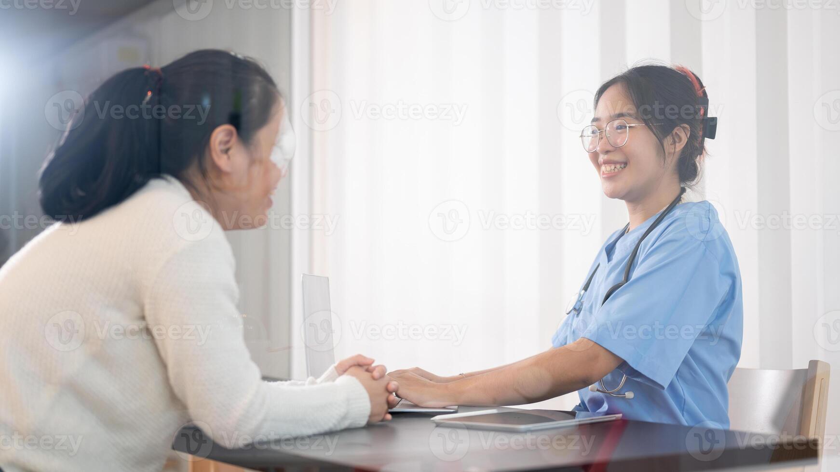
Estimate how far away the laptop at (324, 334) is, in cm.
127.1
